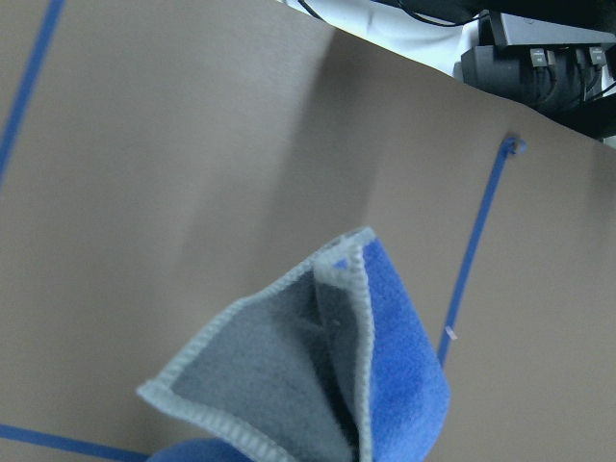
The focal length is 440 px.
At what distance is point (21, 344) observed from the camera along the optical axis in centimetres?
34.8

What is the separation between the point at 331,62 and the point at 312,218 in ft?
0.464

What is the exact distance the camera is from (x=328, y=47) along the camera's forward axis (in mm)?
397

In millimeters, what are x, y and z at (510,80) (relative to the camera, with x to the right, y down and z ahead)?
(219, -163, 484)

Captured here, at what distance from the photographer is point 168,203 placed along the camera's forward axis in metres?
0.371

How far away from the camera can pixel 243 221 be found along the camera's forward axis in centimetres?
38.3

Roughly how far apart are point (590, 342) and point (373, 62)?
1.158 feet

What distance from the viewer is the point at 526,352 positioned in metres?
0.436

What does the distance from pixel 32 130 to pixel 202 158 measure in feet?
0.434

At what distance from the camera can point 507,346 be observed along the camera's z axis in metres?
0.432

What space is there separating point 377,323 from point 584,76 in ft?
1.644

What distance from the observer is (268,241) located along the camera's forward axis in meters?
0.387

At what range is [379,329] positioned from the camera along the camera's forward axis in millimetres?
138

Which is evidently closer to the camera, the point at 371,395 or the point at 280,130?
the point at 371,395

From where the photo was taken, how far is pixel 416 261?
41.4 centimetres

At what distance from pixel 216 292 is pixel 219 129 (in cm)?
13.8

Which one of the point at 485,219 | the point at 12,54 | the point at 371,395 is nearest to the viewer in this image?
the point at 371,395

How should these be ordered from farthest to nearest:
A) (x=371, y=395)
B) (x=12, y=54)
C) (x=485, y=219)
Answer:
(x=485, y=219) → (x=12, y=54) → (x=371, y=395)

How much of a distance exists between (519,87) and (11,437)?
579 mm

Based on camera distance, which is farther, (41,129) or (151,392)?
(41,129)

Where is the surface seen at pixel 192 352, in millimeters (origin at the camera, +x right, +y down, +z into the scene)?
(-37, 39, 142)

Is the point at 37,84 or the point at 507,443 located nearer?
the point at 37,84

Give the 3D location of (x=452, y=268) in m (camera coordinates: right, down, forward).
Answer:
(0.136, 0.036, 0.421)
